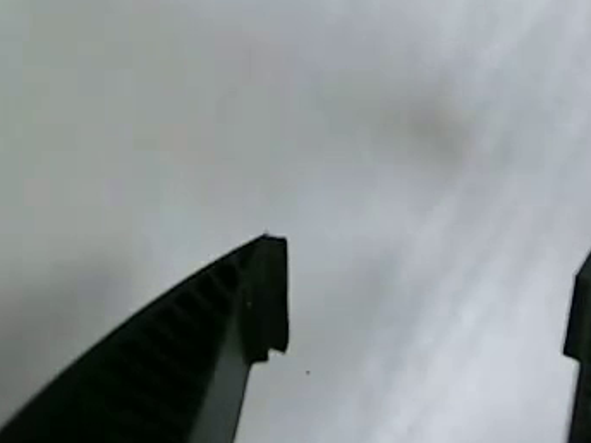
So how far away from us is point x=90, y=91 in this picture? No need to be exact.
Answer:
Its depth is about 17 centimeters.
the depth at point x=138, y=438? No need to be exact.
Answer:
9 centimeters, roughly.
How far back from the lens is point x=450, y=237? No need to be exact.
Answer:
About 16 centimeters.
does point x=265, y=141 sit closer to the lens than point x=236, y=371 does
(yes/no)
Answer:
no
